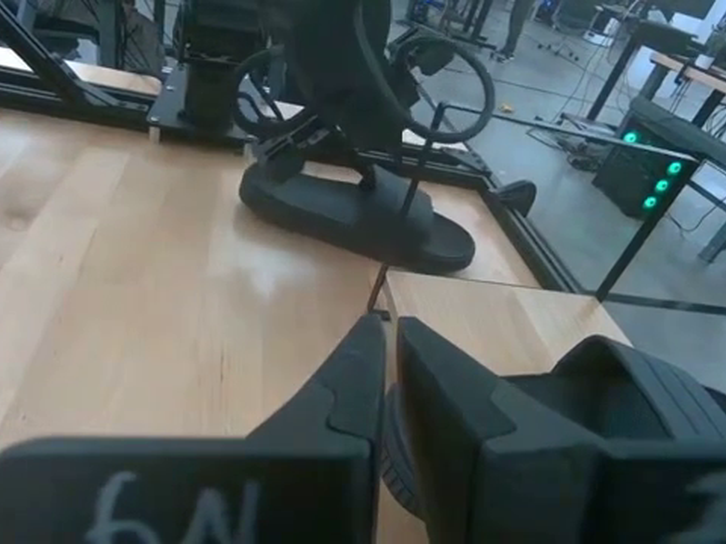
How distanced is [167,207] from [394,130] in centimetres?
21.9

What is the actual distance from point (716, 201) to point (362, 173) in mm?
3207

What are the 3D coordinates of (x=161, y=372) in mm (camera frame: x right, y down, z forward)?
(-128, 64, 308)

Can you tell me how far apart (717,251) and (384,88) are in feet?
10.296

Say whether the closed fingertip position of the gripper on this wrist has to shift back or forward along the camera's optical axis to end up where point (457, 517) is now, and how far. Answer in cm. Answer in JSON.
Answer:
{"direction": "back", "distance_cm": 3.8}

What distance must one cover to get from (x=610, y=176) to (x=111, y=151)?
3359mm

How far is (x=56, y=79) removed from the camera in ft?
1.665

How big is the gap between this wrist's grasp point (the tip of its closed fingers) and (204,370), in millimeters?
241

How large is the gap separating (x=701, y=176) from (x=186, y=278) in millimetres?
3496

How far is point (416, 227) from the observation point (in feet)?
1.581

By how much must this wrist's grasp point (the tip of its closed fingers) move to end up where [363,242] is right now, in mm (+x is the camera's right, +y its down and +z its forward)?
(-6, -46, 358)

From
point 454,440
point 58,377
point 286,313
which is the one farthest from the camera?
point 286,313

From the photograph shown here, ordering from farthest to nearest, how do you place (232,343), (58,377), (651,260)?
(651,260) > (232,343) > (58,377)

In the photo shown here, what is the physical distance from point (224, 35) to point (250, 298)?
29.8 cm

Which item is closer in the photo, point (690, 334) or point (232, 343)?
point (232, 343)

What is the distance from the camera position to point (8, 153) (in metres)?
0.447

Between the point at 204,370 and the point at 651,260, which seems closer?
the point at 204,370

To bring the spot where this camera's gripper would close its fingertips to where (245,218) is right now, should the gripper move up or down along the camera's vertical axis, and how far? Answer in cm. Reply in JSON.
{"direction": "up", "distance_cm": 7.0}

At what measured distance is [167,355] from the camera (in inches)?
12.57

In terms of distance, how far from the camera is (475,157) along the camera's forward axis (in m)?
0.715

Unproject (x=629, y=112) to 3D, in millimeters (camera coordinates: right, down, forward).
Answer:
(1747, -1048, 3312)

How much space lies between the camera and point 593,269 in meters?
2.403

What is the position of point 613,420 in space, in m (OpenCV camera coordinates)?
(0.133, 0.080, 0.270)

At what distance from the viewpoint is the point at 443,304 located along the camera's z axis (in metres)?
0.373

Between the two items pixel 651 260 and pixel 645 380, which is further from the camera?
pixel 651 260

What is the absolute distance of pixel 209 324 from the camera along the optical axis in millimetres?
352

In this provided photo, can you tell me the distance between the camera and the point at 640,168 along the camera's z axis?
9.987 feet
